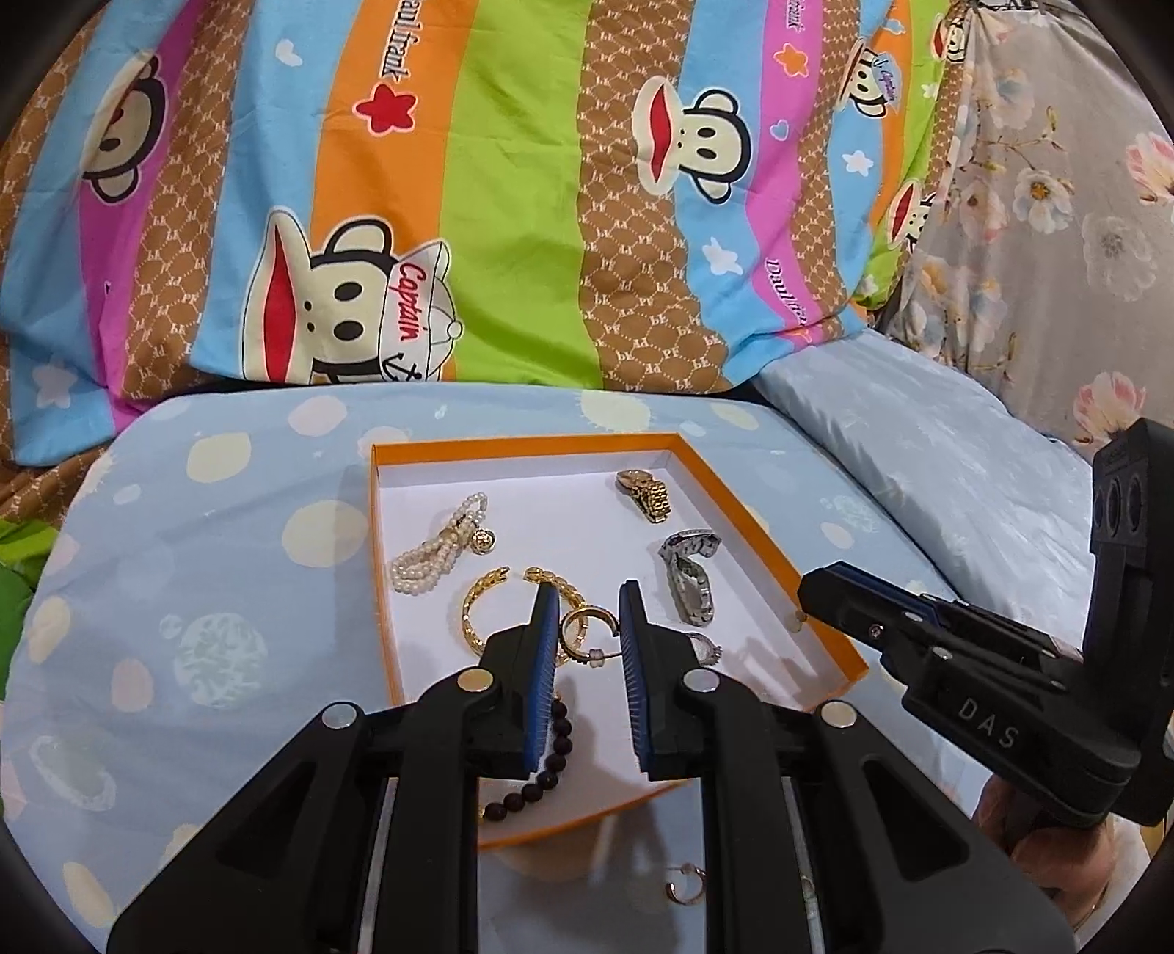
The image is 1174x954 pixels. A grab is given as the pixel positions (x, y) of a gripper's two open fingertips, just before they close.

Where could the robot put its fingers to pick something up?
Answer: [[611, 502], [668, 483]]

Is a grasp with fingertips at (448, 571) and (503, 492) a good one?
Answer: No

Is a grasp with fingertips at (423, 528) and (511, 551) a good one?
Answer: Yes

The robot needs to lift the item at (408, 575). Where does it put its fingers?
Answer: [[429, 534], [467, 567]]

